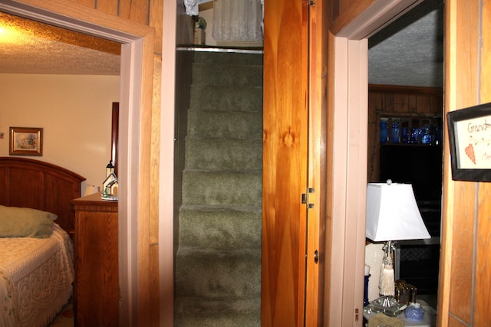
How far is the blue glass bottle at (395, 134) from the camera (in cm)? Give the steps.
Edges: (395, 122), (394, 143)
Actual size ~ 28.0 cm
Apparent size = sqrt((395 - 394)**2 + (143 - 122)**2) = 21 px
Focal length ~ 330 px
Distance = focal length * actual size / apparent size = 330 * 28.0 / 21 = 440.0 cm
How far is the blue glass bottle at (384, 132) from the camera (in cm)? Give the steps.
Edges: (384, 121), (384, 143)
Actual size ~ 29.9 cm
Apparent size = 143 - 121 = 22 px
Distance = focal length * actual size / apparent size = 330 * 29.9 / 22 = 448.5 cm
